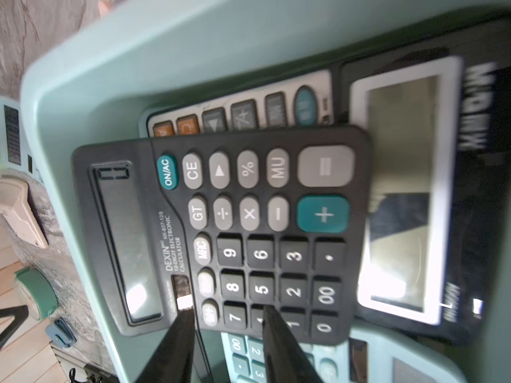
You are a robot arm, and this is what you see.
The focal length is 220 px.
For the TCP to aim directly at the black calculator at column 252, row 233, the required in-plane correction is 11 millimetres to the right and 18 millimetres up.
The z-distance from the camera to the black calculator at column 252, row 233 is 118 millimetres.
